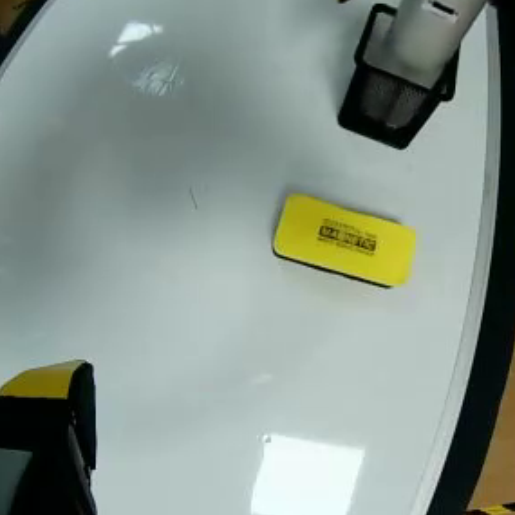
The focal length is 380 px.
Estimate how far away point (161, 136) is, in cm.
33.0
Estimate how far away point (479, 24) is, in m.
0.425
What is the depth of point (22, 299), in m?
0.269
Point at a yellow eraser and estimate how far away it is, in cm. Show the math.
Position in the image: (329, 237)
Opposite edges: (280, 222), (410, 261)
Apparent size = √((410 - 280)² + (261 - 222)²) = 136 px
Real size ≈ 10.7 cm
Depth = focal length × real size / apparent size = 380 × 10.7 / 136 = 29.9 cm
